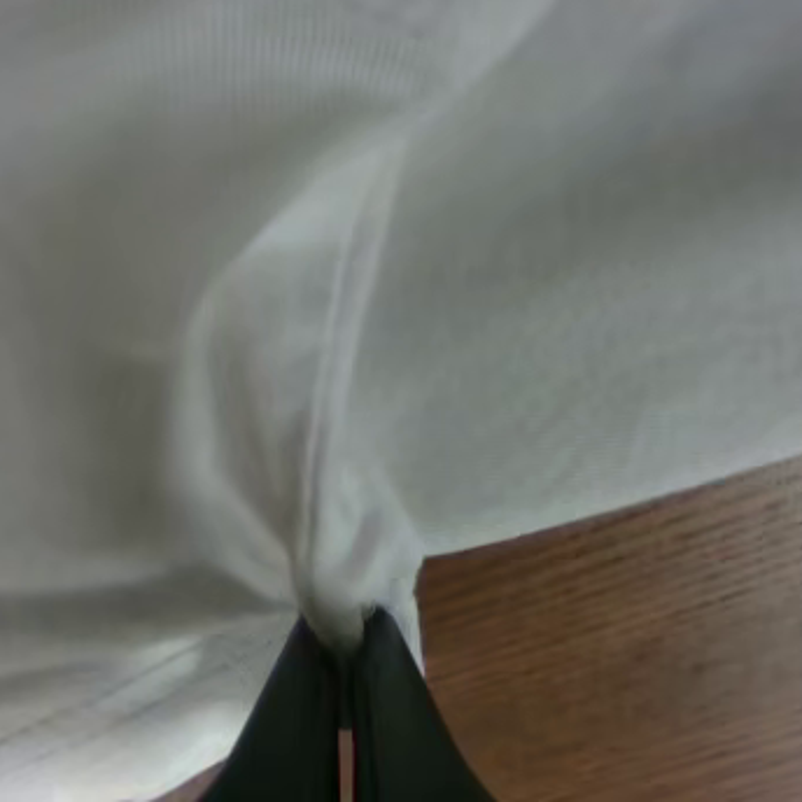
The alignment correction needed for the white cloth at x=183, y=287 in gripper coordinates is 0.02 meters to the left and 0.05 meters up.
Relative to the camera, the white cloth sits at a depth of 0.08 meters.
